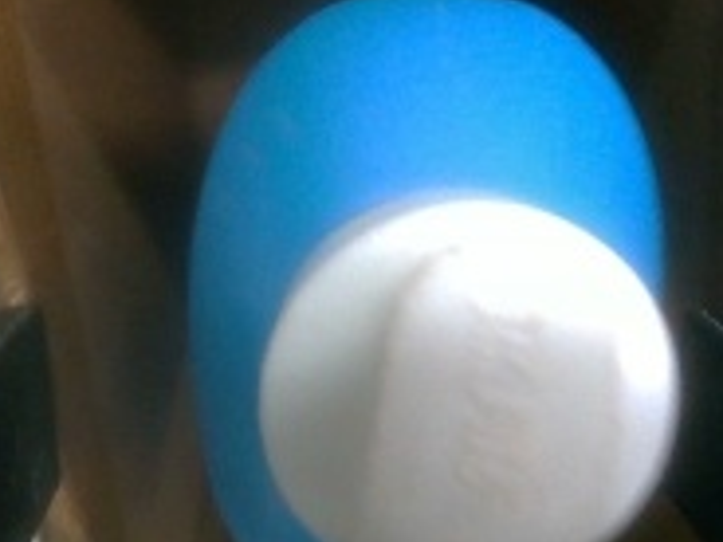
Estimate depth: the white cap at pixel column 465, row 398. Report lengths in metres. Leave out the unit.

0.071

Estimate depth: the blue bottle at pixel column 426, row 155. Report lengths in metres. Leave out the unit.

0.083

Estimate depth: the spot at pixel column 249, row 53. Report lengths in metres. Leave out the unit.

0.243

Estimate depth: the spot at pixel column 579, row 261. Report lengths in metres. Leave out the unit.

0.070

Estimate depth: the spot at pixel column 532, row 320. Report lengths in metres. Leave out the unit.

0.070

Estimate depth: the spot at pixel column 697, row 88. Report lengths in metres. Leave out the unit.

0.128

